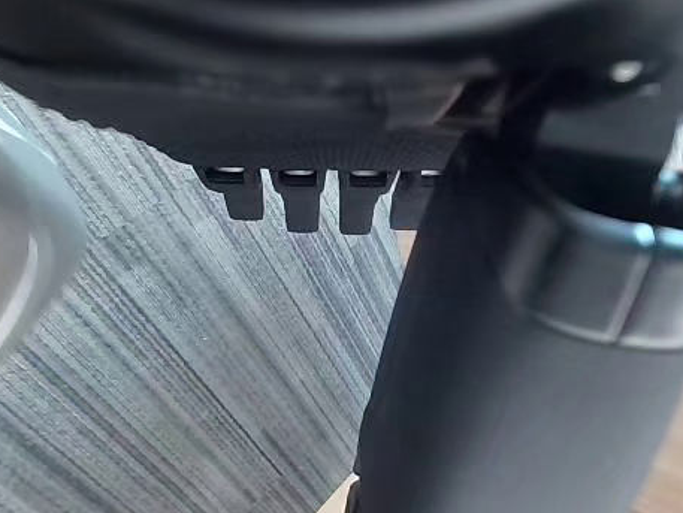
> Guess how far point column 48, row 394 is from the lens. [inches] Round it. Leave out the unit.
20
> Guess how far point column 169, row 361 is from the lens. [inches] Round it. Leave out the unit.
23
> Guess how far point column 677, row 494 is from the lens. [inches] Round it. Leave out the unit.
20
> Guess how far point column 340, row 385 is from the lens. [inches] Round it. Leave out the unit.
30
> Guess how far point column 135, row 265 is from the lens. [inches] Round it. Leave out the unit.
22
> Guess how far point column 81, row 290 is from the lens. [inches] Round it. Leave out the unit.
20
